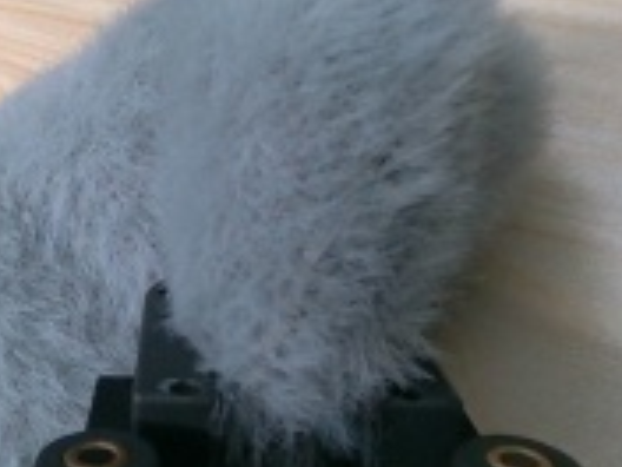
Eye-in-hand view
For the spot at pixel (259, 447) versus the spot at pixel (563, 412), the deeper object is the spot at pixel (563, 412).
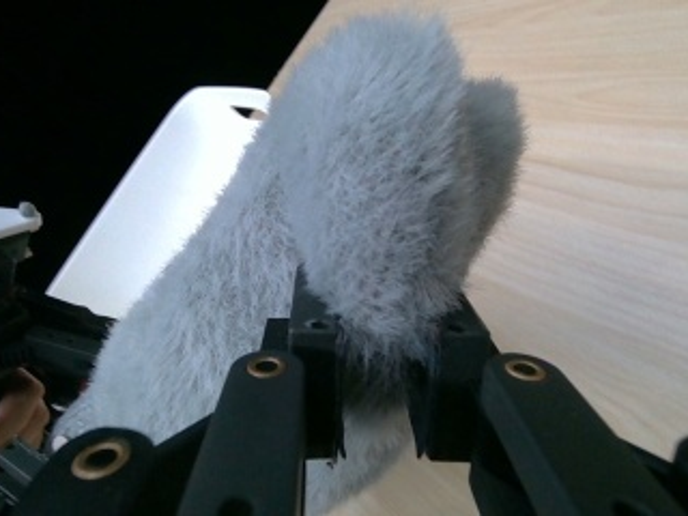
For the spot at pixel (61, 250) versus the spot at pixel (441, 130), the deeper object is the spot at pixel (61, 250).
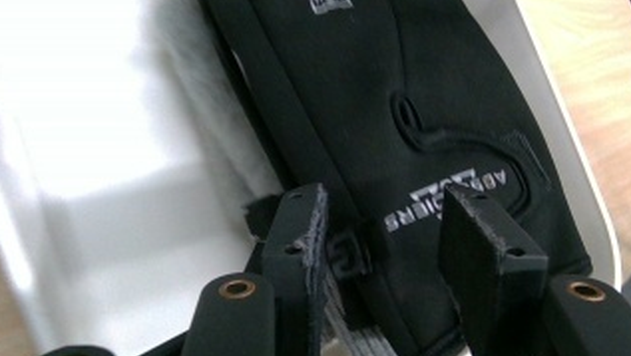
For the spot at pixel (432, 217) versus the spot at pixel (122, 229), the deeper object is the spot at pixel (122, 229).
